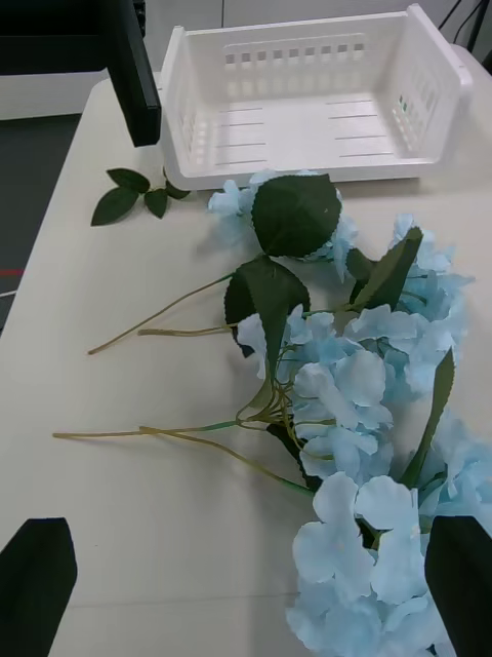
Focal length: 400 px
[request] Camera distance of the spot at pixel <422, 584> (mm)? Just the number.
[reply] 209
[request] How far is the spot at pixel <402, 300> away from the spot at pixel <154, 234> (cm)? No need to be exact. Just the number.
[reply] 32
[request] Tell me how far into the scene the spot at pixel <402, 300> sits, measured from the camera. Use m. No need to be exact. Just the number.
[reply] 0.35
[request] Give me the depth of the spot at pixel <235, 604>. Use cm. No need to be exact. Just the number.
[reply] 28
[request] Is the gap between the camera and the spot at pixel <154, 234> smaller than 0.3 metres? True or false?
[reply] false
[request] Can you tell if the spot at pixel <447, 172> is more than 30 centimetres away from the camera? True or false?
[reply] true
